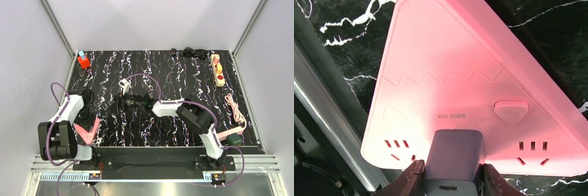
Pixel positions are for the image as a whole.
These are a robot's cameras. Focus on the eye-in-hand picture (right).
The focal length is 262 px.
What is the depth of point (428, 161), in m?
0.137
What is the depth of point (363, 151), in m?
0.176
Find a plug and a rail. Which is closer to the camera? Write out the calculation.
Plug: pixel (455, 164), depth ≈ 13.3 cm
Rail: pixel (317, 101), depth ≈ 21.5 cm
Depths: 13.3 < 21.5
Closer to the camera: plug
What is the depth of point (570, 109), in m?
0.142
